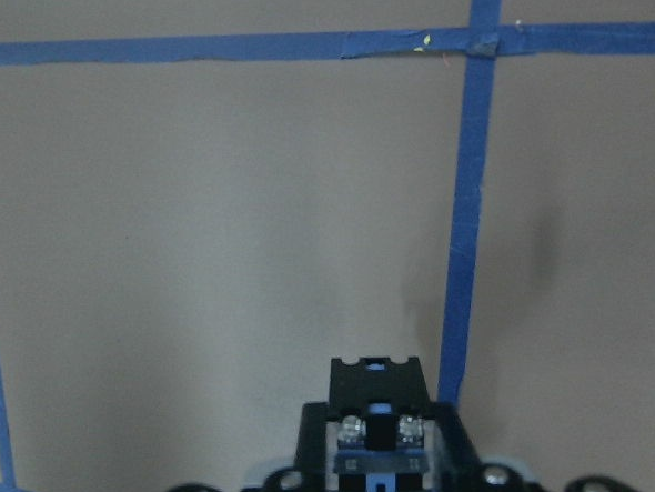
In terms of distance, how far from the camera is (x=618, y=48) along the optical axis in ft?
0.538

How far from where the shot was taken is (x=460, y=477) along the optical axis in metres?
0.118

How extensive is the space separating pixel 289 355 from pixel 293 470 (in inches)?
4.27

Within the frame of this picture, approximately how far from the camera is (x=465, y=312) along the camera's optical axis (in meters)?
0.196

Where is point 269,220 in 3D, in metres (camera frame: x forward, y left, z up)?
(0.214, 0.024, 0.011)

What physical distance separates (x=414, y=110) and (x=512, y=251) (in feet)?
0.205

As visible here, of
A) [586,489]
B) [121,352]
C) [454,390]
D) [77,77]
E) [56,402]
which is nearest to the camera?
[586,489]

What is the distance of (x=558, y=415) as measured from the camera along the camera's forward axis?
0.194 meters

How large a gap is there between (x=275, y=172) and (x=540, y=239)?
10.4 centimetres

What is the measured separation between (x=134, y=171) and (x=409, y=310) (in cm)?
13.3

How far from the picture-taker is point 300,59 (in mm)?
197

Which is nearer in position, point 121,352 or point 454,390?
point 454,390

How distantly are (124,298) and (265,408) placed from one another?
0.084 meters

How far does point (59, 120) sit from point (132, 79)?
0.144 ft

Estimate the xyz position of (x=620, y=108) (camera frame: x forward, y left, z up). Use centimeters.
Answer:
(16.7, -9.6, 4.5)

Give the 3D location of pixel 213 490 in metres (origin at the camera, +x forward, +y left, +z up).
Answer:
(0.110, 0.024, -0.052)

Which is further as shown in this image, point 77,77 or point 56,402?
point 56,402

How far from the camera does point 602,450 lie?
0.628 ft

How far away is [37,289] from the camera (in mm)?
259

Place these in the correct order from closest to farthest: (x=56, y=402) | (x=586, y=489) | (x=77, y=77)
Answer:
(x=586, y=489) < (x=77, y=77) < (x=56, y=402)

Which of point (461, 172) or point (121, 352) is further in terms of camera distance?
point (121, 352)

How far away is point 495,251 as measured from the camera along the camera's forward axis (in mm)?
188

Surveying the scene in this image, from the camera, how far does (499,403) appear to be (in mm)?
200
